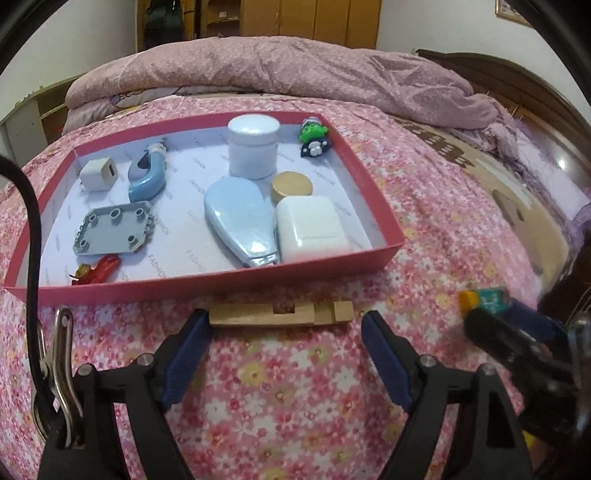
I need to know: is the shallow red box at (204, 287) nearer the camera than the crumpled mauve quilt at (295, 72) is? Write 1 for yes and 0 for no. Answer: 1
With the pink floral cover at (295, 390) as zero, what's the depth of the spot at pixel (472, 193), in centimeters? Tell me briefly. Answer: 14.0 cm more distance.
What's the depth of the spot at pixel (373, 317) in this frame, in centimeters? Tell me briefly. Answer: Close to 10.4 cm.
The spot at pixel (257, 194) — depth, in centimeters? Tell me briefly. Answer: I'd estimate 15.5 cm.
